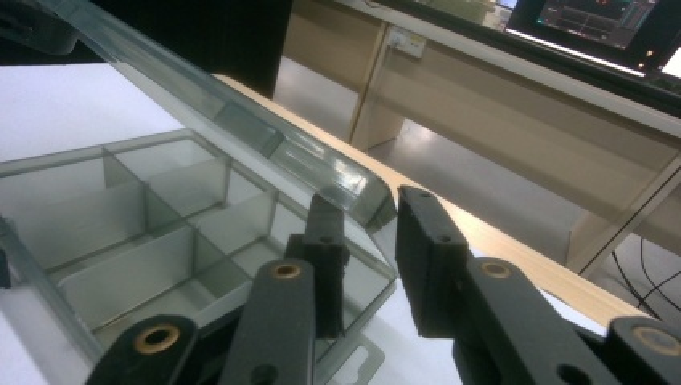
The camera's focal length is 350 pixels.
<question>Would the surface at (527, 31) be more than 1 m from the camera in this shot?</question>
<answer>Yep</answer>
<question>quick q: the surface at (355, 26) under 1 m from the cam?</question>
<answer>Nope</answer>
<question>How far is the surface at (196, 204) from where the picture was taken? Reply in plain English.</question>
<answer>0.25 m.</answer>
